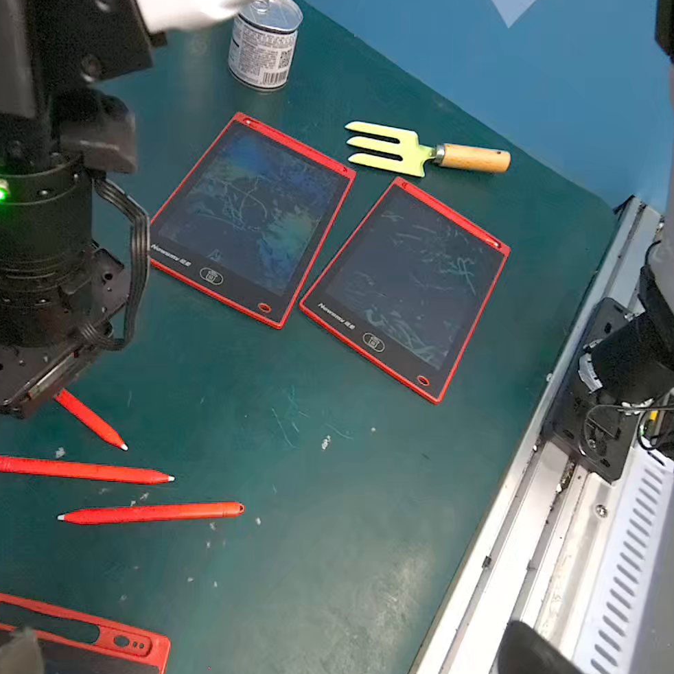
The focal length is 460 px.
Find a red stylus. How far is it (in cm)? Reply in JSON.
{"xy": [219, 508], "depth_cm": 30.6}
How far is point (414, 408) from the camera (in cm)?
37.8
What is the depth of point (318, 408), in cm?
35.8
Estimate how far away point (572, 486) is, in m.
0.38
